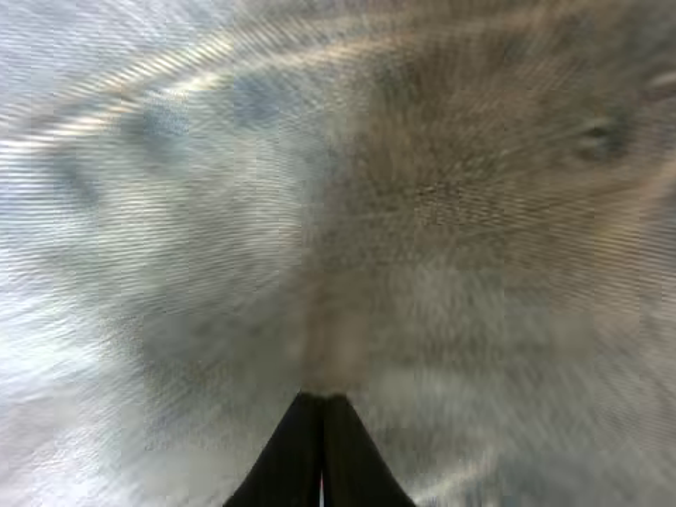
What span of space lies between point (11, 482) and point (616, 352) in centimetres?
16.0

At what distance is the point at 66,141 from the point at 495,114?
0.250 feet

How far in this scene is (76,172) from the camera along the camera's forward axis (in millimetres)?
85

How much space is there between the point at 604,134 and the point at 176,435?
11.6cm

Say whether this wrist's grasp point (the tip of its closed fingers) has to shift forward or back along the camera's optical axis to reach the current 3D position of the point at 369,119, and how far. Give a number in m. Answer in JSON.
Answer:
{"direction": "back", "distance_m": 0.018}

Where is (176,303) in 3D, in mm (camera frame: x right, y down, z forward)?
(-35, 11, 98)

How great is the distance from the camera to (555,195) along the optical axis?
3.15 inches

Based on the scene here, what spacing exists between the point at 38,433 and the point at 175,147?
0.307 ft

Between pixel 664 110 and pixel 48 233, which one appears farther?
pixel 48 233

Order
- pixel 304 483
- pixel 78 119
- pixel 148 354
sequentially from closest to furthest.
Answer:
pixel 304 483 → pixel 78 119 → pixel 148 354

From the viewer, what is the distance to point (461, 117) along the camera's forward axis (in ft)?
0.25

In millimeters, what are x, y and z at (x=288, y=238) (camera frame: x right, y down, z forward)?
(-10, -3, 89)

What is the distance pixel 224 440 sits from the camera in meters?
0.12

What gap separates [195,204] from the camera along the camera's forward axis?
8.7cm

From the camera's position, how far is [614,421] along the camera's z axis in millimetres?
103

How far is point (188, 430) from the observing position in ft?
0.38

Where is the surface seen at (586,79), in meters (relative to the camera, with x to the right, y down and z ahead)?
(0.038, -0.027, 0.071)

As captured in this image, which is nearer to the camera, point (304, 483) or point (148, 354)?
point (304, 483)

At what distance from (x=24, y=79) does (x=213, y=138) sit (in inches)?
1.37

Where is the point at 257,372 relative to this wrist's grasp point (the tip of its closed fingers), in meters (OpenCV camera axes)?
(-0.015, -0.007, 0.010)

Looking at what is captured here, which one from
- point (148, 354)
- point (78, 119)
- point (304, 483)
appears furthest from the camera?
point (148, 354)

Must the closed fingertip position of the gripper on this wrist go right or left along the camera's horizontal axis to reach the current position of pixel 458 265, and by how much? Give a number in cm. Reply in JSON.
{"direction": "right", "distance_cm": 2.7}

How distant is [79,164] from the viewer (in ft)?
0.28

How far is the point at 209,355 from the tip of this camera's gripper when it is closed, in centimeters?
3.0

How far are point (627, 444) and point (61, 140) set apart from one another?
0.14 metres

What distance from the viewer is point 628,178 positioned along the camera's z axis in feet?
0.25
